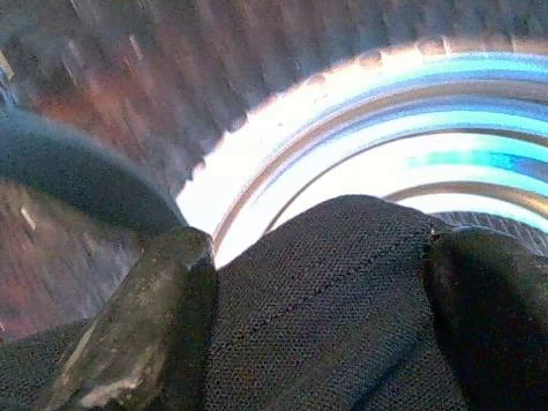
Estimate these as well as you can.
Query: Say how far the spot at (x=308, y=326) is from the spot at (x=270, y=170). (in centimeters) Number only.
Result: 41.7
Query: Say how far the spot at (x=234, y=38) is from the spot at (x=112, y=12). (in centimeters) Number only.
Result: 11.9
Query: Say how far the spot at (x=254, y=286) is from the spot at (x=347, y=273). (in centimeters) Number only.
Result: 1.9
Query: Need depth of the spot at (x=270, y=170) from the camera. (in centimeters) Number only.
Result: 50.1
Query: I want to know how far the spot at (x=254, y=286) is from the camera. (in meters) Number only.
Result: 0.095
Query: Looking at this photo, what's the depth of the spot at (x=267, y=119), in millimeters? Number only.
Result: 474
